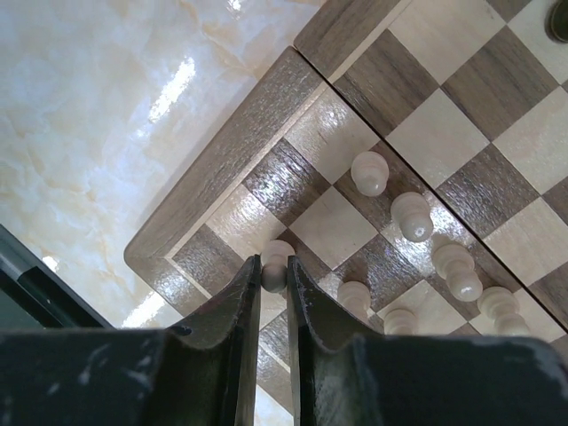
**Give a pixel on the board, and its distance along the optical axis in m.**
[222, 169], 0.16 m

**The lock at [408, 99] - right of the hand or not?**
no lock visible

